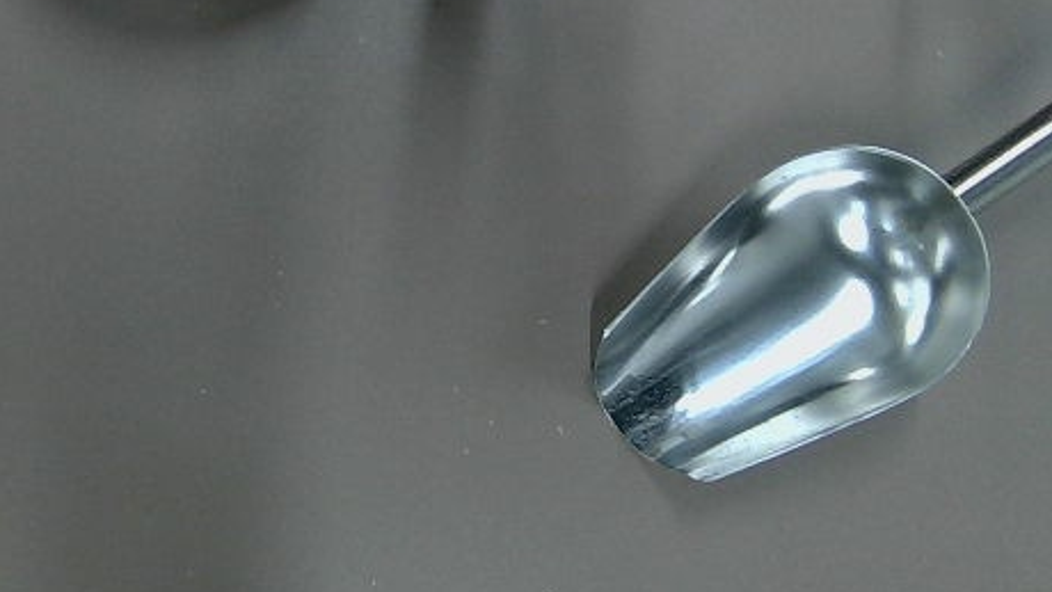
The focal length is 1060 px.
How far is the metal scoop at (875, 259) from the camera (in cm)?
38.8
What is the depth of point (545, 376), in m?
0.417
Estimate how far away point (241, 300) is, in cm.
41.6
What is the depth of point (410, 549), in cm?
40.6
